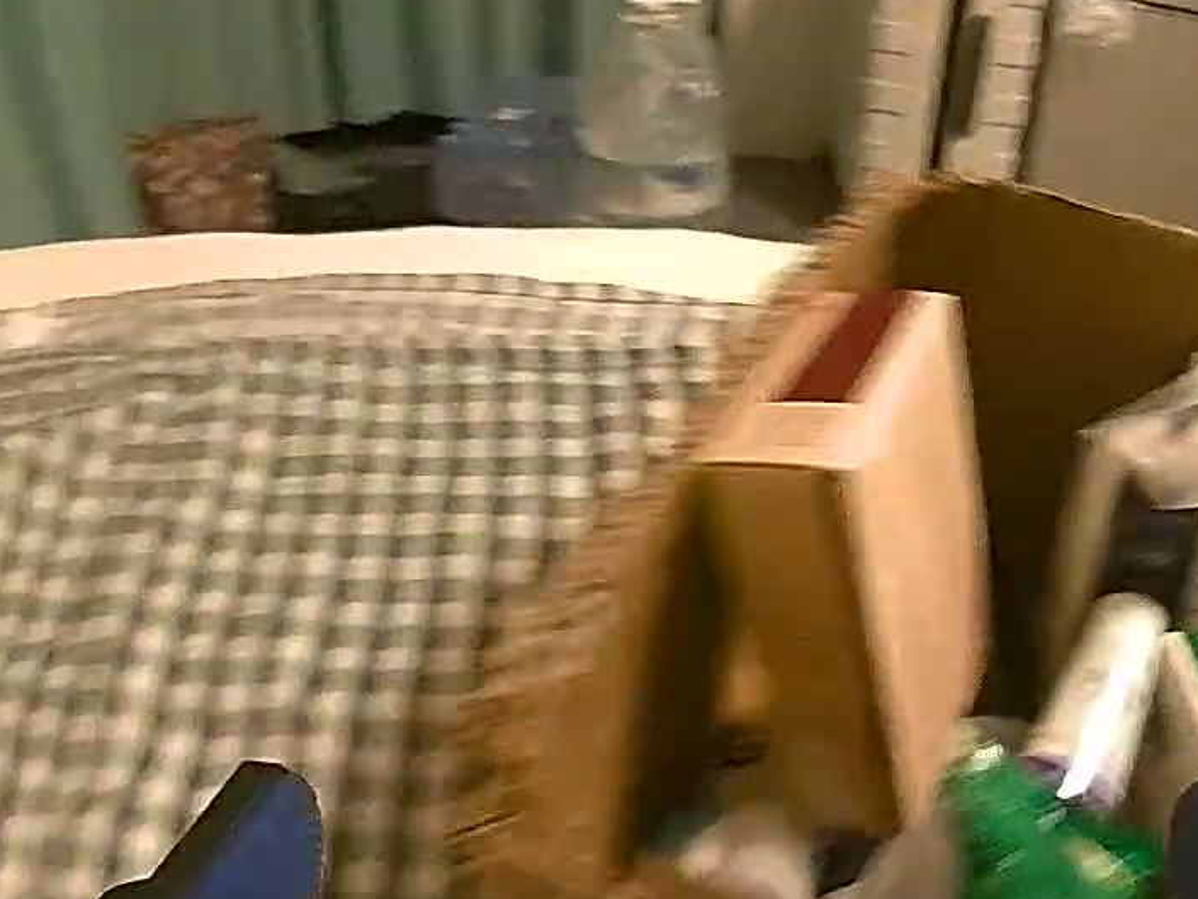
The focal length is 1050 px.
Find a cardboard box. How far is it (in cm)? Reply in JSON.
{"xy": [845, 491], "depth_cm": 18.4}
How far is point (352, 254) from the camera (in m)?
0.48
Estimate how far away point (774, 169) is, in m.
2.00
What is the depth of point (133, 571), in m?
0.34
